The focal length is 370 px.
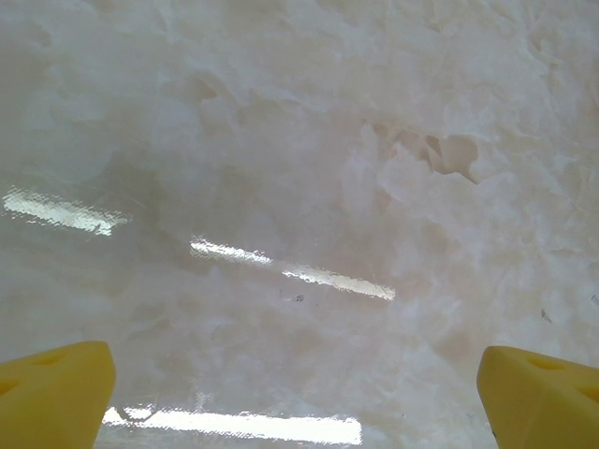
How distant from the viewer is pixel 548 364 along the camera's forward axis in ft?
0.257

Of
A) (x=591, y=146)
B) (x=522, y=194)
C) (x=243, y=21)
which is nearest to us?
(x=243, y=21)

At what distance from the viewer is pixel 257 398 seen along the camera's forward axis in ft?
0.593

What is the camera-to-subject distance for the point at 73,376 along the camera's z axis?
78 mm

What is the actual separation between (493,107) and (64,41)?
0.786 feet

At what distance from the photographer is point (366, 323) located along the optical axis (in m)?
0.202

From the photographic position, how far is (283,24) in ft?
0.612

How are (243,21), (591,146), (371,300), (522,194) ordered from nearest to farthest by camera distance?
(243,21), (371,300), (522,194), (591,146)

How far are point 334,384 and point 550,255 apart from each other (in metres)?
0.177

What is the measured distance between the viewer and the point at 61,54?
153mm

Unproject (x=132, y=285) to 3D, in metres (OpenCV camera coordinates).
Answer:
(-0.071, 0.026, 0.162)

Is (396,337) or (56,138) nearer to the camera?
(56,138)

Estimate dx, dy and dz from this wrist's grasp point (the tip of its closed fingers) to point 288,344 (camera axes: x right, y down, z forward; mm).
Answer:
(-3, 25, 93)

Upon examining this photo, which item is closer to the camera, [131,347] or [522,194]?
[131,347]

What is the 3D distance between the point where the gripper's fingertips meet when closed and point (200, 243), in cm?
9.4

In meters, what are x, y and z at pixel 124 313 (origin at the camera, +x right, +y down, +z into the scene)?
(-0.074, 0.038, 0.161)

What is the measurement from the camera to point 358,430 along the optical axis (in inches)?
7.87

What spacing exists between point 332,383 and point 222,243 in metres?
0.095

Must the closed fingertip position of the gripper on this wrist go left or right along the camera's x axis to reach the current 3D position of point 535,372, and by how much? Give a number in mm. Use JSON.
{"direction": "right", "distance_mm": 48}

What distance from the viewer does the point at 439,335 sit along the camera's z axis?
218 mm

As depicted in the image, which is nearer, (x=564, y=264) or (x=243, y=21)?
(x=243, y=21)

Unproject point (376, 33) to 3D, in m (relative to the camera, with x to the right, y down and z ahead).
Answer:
(0.047, -0.109, 0.205)

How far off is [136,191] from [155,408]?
0.098 metres

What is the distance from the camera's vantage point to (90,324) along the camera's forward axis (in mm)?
156

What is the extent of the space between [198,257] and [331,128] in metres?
0.096

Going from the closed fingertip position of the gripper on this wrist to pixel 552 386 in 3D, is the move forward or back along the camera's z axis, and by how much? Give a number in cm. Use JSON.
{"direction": "back", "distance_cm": 2.5}

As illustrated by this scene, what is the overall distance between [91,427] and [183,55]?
0.152m
